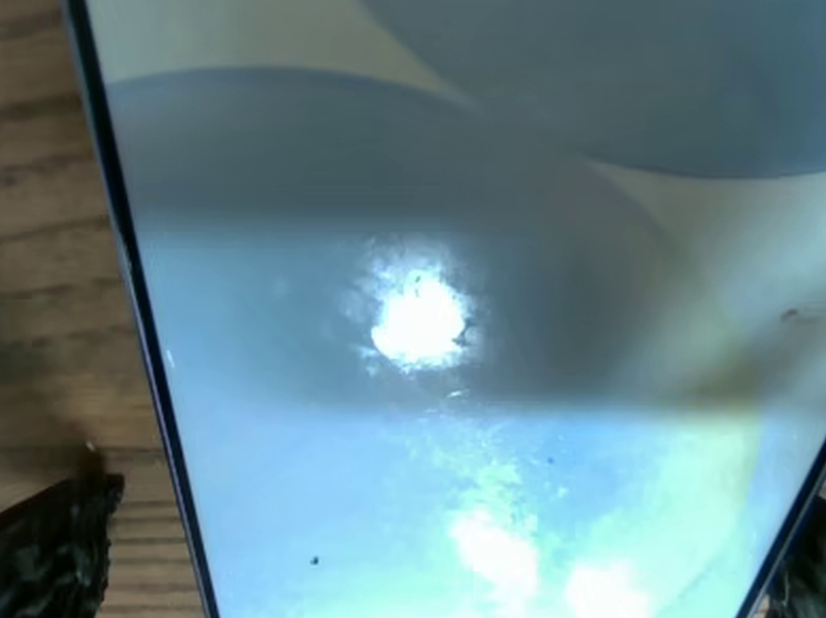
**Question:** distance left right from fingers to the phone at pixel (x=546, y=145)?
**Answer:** About 10 mm to the right.

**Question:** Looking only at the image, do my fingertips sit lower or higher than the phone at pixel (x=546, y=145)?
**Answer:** The fingertips are lower in the image.

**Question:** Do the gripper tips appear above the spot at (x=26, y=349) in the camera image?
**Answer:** No.

